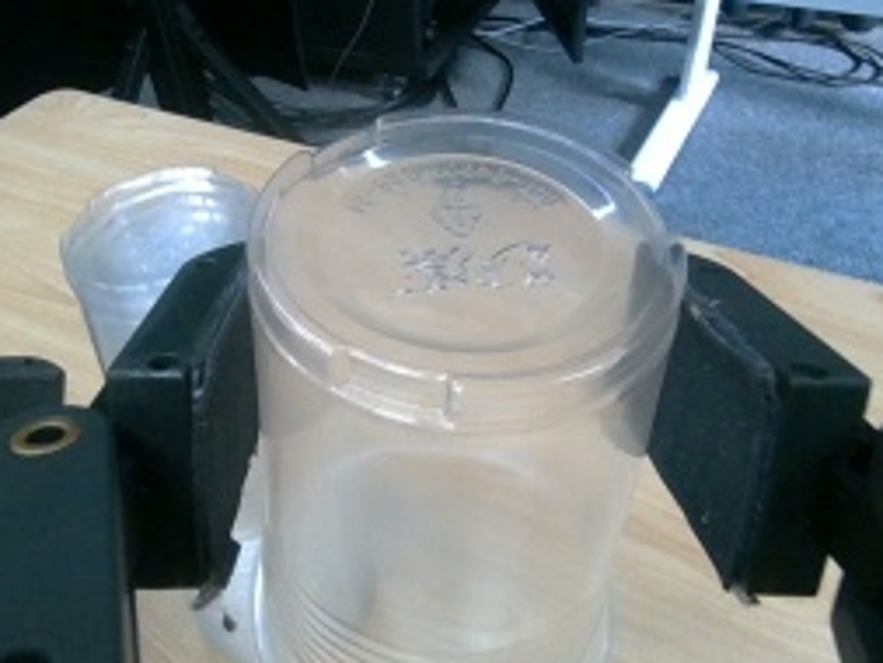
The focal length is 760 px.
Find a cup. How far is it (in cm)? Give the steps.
Position in the image: (169, 214)
Edge pixels: (82, 300), (216, 173)
Size in the image = √((216 − 82)² + (300 − 173)²) = 185 px
Actual size ≈ 4.6 cm
Depth = focal length × actual size / size in the image = 760 × 4.6 / 185 = 18.9 cm
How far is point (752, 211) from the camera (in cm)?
138.4
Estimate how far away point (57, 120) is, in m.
0.62
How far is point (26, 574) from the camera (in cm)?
5.2
